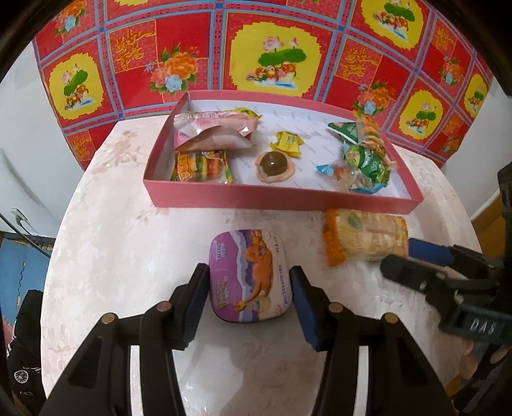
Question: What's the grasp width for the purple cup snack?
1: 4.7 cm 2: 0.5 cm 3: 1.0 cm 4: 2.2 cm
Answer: 1

